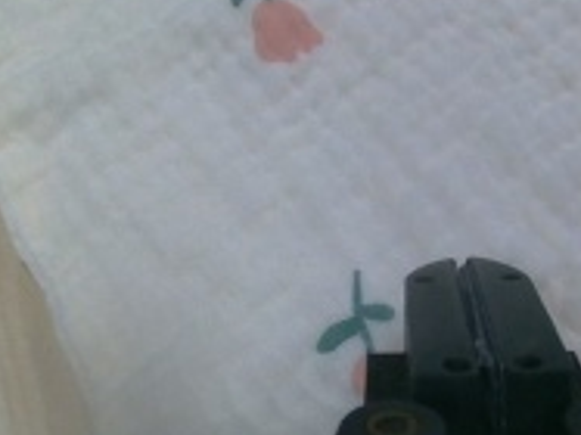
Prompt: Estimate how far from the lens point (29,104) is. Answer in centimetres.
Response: Close to 16.0cm.

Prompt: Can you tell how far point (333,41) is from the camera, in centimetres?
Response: I'd estimate 14.9cm.

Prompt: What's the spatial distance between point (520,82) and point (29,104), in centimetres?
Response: approx 10.5cm

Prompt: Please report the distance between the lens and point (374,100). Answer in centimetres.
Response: 13.9cm or so.

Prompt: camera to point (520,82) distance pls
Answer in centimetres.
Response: Roughly 13.3cm from the viewpoint.

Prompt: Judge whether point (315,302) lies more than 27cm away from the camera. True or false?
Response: False

